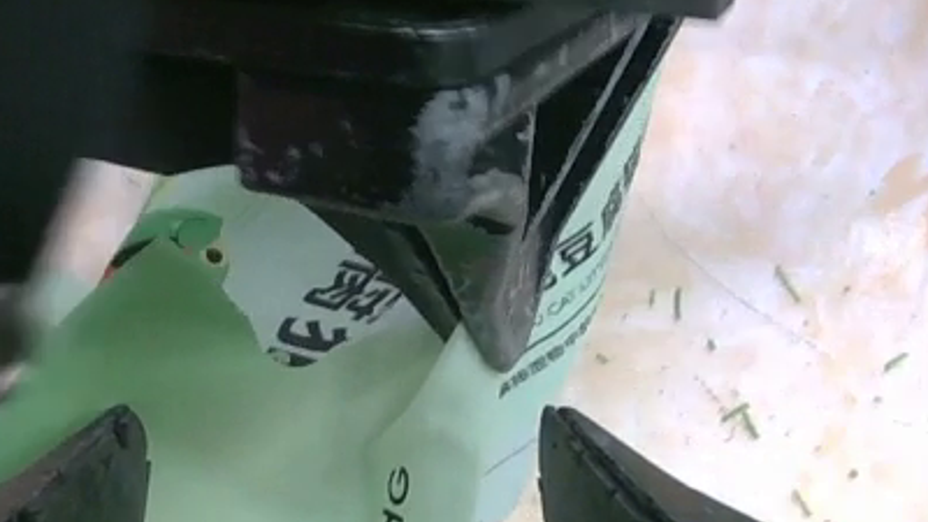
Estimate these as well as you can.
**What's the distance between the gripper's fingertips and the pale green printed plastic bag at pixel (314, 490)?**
2.9cm

